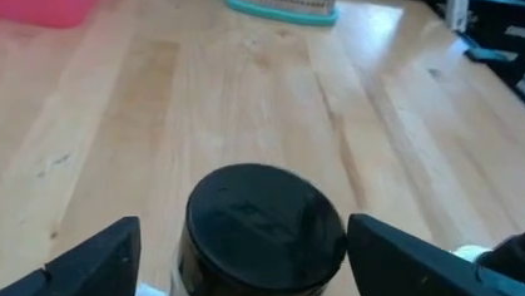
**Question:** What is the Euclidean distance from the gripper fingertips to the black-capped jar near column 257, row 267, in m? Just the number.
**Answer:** 0.021

